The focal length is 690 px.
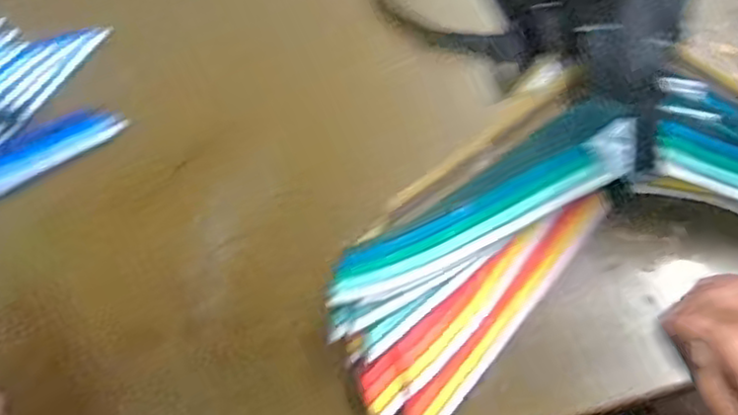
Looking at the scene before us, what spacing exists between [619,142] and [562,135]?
0.119 ft

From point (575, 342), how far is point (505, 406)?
0.096 m

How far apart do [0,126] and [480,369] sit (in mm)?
369

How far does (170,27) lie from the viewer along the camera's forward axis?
24.43 inches

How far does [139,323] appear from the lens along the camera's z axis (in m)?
0.459

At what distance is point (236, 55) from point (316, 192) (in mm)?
184

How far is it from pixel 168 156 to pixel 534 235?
328mm

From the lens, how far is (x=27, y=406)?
422mm

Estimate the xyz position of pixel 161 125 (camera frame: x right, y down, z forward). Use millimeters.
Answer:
(-169, -70, 623)

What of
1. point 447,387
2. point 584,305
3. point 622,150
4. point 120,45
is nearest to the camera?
point 622,150

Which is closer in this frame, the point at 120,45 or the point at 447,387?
the point at 447,387

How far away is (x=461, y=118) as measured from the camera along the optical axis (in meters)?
0.490

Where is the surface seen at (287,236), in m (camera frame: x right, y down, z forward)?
(-0.051, 0.019, 0.485)

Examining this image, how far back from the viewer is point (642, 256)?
16.11 inches

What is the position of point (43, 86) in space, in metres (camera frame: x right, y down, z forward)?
(-0.224, -0.087, 0.537)

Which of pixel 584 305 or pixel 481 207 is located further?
pixel 584 305

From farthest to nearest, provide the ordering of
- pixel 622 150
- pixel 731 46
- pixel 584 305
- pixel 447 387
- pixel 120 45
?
pixel 584 305, pixel 120 45, pixel 731 46, pixel 447 387, pixel 622 150

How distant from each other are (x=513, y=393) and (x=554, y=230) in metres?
0.328

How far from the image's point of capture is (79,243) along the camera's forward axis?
1.707 ft

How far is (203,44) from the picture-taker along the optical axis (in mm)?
626

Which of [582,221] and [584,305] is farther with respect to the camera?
[584,305]

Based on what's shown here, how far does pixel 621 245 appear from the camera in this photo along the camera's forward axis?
1.347 feet

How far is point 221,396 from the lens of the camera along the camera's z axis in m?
0.443
